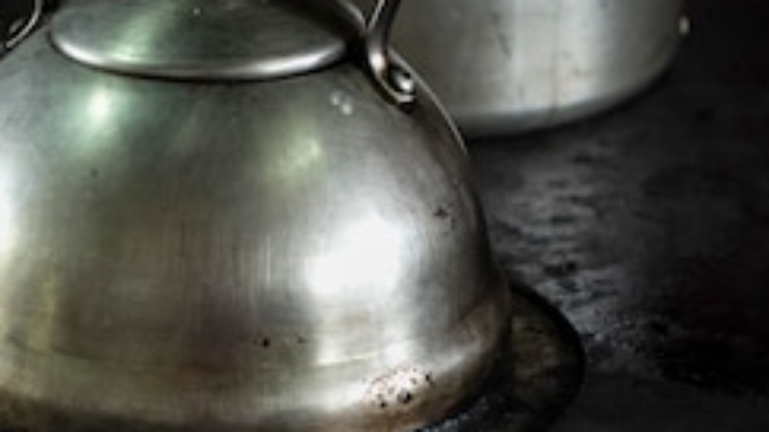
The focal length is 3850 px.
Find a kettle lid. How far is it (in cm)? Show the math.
Position in the image: (201, 11)
Edges: (58, 11), (341, 14)
Span in the image = √((341 − 58)² + (14 − 11)²) = 283 px
Real span ≈ 9.4 cm
Distance = focal length × real span / span in the image = 3850 × 9.4 / 283 = 127.9 cm
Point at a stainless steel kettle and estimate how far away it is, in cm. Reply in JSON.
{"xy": [176, 173], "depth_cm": 124.2}
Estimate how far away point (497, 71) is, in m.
1.570
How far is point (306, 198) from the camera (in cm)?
124.5
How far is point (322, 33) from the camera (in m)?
1.282
